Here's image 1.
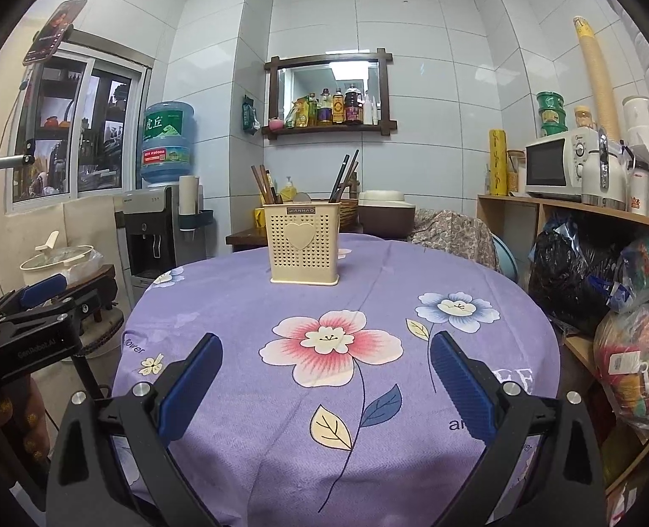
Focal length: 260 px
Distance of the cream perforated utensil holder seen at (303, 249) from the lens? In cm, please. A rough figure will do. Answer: Around 48 cm
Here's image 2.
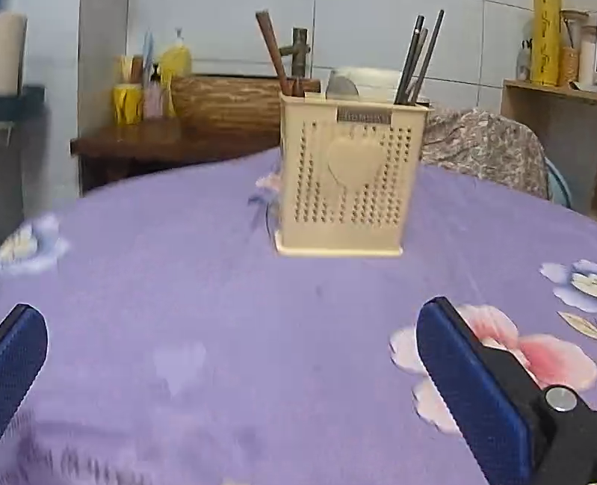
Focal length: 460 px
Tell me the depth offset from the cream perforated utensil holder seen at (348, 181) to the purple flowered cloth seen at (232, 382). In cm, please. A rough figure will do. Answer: Around -16 cm
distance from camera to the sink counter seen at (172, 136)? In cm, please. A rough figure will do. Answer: Around 103 cm
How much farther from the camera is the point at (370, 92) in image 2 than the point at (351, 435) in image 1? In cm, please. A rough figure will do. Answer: 76 cm
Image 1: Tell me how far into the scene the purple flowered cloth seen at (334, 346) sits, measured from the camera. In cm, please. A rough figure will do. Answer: Around 30 cm
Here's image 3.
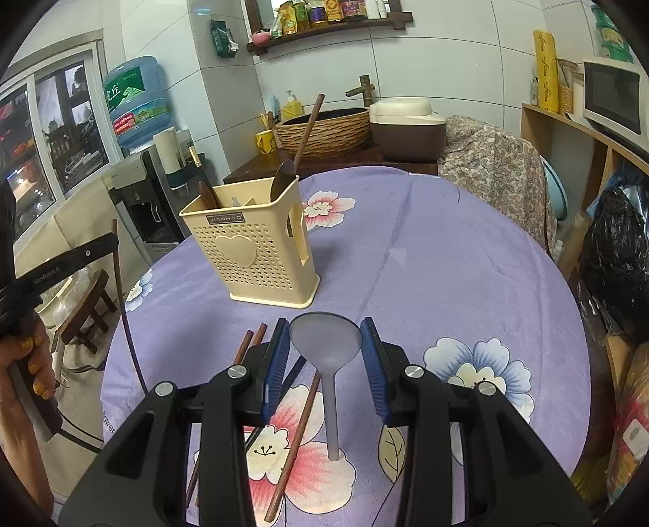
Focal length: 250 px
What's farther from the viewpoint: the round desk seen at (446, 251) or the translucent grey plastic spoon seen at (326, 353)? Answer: The round desk
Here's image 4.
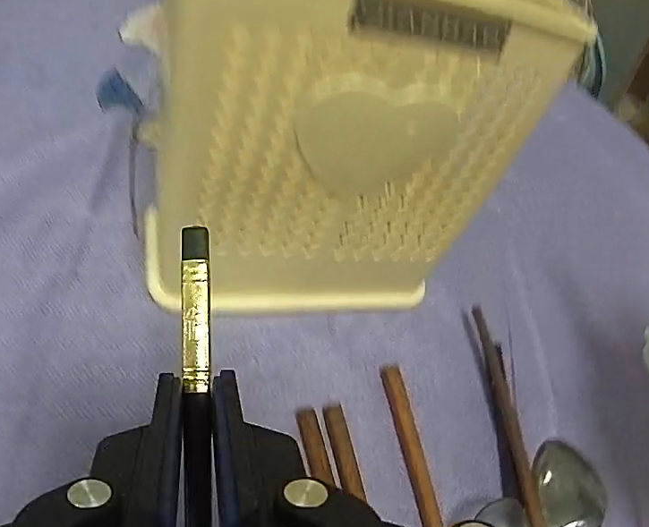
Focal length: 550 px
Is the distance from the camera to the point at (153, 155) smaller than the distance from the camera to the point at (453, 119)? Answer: No
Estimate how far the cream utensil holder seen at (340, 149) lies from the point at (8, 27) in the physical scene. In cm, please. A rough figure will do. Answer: Around 31 cm
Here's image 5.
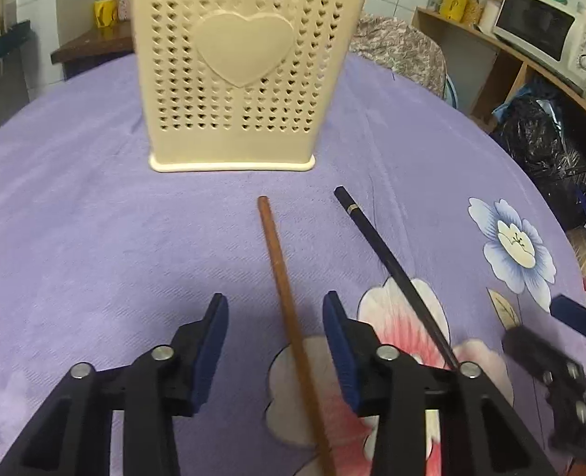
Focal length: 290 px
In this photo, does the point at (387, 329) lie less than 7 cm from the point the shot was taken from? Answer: No
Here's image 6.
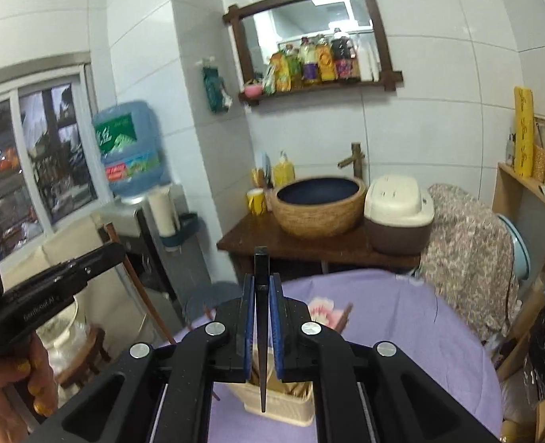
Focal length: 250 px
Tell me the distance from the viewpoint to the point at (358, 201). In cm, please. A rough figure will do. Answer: Around 83 cm
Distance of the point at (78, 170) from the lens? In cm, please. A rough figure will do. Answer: Around 90 cm
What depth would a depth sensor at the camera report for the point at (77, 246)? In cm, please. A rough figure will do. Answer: Around 84 cm
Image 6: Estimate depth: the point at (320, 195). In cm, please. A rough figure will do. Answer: Around 108 cm
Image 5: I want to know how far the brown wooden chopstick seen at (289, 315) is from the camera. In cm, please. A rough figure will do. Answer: Around 15 cm
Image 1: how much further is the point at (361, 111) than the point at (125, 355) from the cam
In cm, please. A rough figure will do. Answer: Around 97 cm
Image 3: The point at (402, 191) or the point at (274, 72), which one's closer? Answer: The point at (402, 191)
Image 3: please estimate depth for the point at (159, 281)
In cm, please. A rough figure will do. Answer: Around 43 cm
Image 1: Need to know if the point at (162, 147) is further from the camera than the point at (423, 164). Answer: No
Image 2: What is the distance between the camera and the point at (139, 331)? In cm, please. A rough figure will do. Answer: Around 31 cm
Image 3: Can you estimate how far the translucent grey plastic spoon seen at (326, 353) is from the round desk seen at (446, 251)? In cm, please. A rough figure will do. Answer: Around 30 cm
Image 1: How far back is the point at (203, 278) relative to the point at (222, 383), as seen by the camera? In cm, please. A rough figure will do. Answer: Around 30 cm
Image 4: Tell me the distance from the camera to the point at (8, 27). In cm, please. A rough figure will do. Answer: Around 33 cm
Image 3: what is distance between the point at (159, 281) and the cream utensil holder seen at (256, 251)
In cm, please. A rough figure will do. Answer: Around 31 cm
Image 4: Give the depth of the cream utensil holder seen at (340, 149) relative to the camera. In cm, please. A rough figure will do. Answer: Around 18 cm
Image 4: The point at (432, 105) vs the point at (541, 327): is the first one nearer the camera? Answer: Yes
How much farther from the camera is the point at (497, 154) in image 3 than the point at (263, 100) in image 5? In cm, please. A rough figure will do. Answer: 38 cm
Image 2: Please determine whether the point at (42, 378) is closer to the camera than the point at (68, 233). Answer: Yes
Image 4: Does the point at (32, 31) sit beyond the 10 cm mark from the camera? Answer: Yes
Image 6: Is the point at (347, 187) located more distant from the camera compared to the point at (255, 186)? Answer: No
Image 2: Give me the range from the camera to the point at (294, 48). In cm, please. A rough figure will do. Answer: Around 124 cm
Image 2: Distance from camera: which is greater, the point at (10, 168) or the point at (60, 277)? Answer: The point at (10, 168)
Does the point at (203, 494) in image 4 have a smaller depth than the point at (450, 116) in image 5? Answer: Yes
